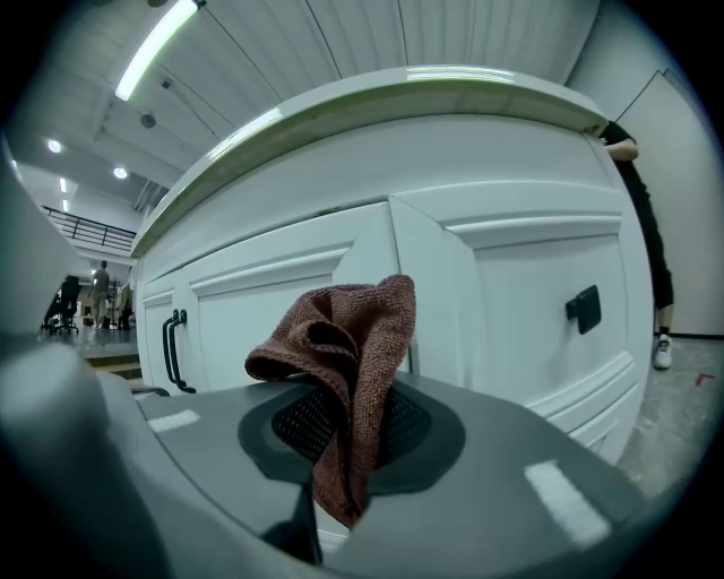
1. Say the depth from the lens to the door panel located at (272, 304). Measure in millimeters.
144 mm
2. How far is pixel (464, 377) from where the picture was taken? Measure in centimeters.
9.7 cm
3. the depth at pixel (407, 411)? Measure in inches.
2.6 in
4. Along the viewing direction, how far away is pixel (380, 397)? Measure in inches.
3.1 in
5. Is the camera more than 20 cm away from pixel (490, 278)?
No
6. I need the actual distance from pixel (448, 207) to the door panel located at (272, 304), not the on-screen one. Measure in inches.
6.5 in
